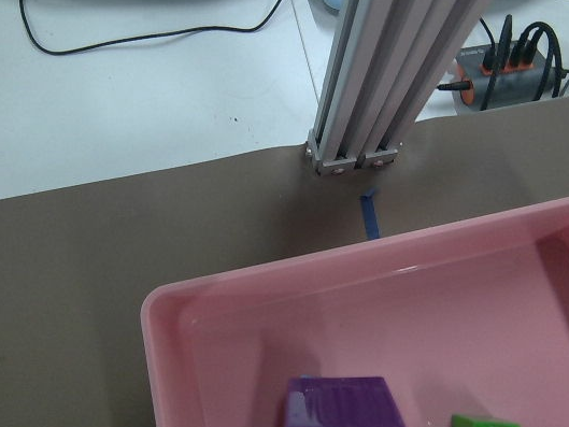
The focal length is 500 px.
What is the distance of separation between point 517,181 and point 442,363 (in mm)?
162

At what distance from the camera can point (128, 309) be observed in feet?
1.20

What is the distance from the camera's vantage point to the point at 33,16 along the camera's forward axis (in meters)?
0.55

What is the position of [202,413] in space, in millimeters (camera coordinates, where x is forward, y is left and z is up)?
(345, 56, -138)

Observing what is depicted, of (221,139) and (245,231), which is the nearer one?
(245,231)

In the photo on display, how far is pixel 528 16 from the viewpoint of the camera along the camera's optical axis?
58.4 cm

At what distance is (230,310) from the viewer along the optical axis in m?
0.36

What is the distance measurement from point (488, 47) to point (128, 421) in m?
0.49

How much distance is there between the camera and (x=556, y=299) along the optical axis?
0.38 metres

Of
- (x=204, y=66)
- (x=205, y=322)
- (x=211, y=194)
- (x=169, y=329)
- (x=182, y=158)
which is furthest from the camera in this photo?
(x=204, y=66)

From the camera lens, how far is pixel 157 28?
1.818 feet

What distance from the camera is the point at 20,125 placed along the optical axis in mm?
517

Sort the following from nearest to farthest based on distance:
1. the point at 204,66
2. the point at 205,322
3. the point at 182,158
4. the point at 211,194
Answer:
the point at 205,322 < the point at 211,194 < the point at 182,158 < the point at 204,66

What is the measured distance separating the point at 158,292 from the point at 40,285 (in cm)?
14.9

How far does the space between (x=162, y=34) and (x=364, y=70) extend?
361mm

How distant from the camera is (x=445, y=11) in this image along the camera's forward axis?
22.6cm

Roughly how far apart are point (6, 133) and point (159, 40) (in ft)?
0.60

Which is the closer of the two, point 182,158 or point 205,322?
point 205,322

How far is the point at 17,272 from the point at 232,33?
33.4cm

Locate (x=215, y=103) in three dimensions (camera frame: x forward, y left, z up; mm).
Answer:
(531, 72, 115)

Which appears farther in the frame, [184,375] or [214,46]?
[214,46]

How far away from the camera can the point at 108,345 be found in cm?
35.7

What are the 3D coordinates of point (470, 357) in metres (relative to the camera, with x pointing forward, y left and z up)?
(0.363, -0.138, -0.107)
